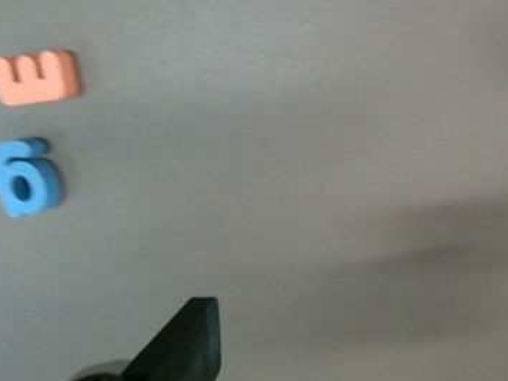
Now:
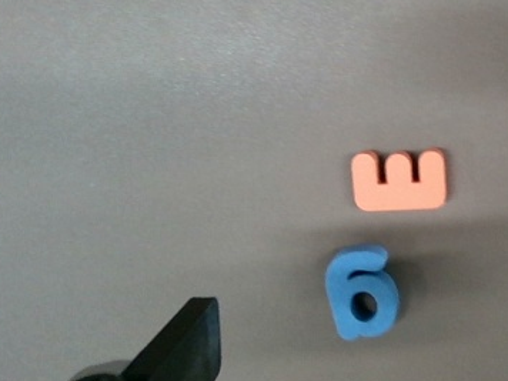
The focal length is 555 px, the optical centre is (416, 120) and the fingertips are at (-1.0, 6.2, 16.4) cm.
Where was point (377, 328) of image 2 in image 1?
[34, 207]
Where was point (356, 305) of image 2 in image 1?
[15, 187]
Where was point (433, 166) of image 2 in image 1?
[51, 64]
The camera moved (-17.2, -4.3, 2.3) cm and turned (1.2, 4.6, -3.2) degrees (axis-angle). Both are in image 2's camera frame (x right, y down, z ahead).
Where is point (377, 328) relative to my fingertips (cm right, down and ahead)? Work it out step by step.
Same point in image 1: (34, 207)
Lens distortion: small
Corrected for the turn = (34, 207) rotated by (-1.2, -4.6, 3.2) degrees = (-42, 201)
Disparity in x = -42 - 377 = -419 px
Pixels from centre = -42 - 416 = -458 px
Depth = (focal length · move right - pixels from centre · move ahead) / disparity = (555 · (-17.2) - (-458) · 2.3) / (-419) = (-9546 - (-1053.4)) / (-419) = -8492.6 / (-419) = 20.3 cm
Right of the camera = (x - centre x) · depth / focal length = (377 - 416) · 20.3 / 555 = -1.4 cm
Down from the camera = (y - centre y) · depth / focal length = (328 - 120) · 20.3 / 555 = 7.6 cm
From the fingertips = (right, down, depth) - fingertips = (-1.4, 7.6, 20.3) - (-1.0, 6.2, 16.4) = (-0.4, 1.4, 3.9) cm
Is that point where the fingertips would close? no
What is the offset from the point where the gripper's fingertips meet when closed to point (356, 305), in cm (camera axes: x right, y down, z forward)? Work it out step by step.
Same point in image 1: (15, 187)
Lens distortion: small
Corrected for the turn = (15, 187) rotated by (-1.2, -4.6, 3.2) degrees = (-62, 178)
Disparity in x = -62 - 356 = -418 px
Pixels from centre = -62 - 416 = -478 px
Depth = (focal length · move right - pixels from centre · move ahead) / disparity = (555 · (-17.2) - (-478) · 2.3) / (-418) = (-9546 - (-1099.4)) / (-418) = -8446.6 / (-418) = 20.2 cm
Right of the camera = (x - centre x) · depth / focal length = (356 - 416) · 20.2 / 555 = -2.2 cm
Down from the camera = (y - centre y) · depth / focal length = (305 - 120) · 20.2 / 555 = 6.7 cm
From the fingertips = (right, down, depth) - fingertips = (-2.2, 6.7, 20.2) - (-1.0, 6.2, 16.4) = (-1.2, 0.5, 3.8) cm
Is that point where the fingertips would close? no
